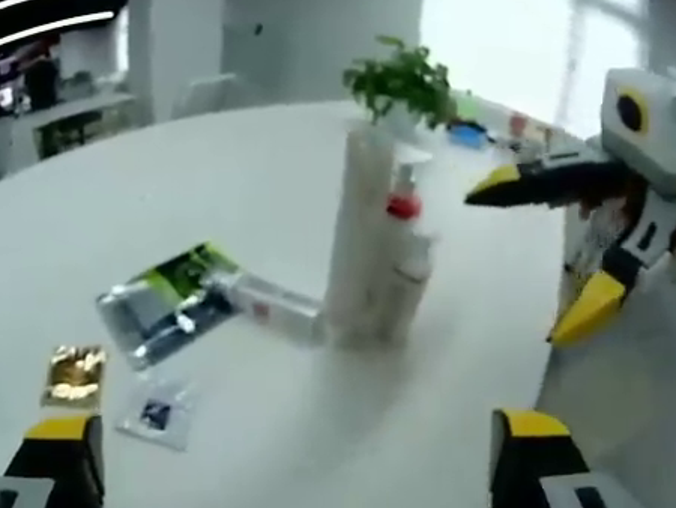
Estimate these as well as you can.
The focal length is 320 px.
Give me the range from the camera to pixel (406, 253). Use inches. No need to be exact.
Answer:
around 9 in
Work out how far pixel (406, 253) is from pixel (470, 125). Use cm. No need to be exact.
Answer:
around 125 cm
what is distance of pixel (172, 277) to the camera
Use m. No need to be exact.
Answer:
around 0.32 m
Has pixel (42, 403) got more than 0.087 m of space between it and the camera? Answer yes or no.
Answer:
yes
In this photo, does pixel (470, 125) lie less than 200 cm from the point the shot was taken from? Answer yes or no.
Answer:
yes
